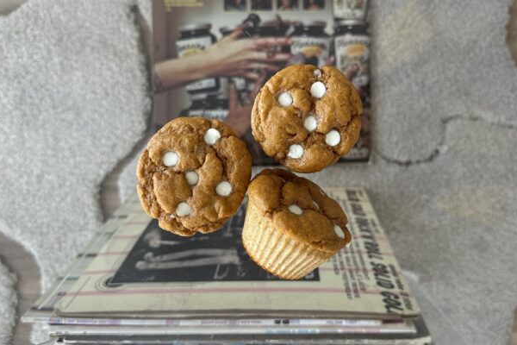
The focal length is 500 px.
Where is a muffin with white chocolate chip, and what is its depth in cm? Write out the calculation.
Position in the image: (193, 175)
Endpoints: (165, 228), (221, 122)
Size in the image = √((221 - 165)² + (228 - 122)²) = 120 px
Physical size ≈ 7.1 cm
Depth = focal length × physical size / size in the image = 500 × 7.1 / 120 = 29.6 cm
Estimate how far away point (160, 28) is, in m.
0.417
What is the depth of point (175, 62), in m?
0.429
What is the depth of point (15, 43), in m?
0.428
